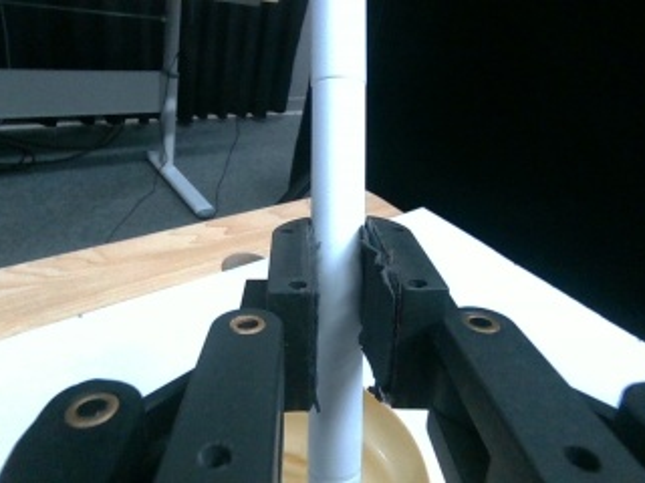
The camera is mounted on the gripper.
### Looking at this photo, what's the depth of the white pen-like stick at (x=337, y=202)?
Looks like 9.7 cm.

### How far is the surface at (x=228, y=95) from me, looking through this camera?
Its depth is about 231.1 cm.

### Along the optical axis, what's the offset from the surface at (x=261, y=312) to the surface at (x=303, y=141)?
Around 146.8 cm deeper.

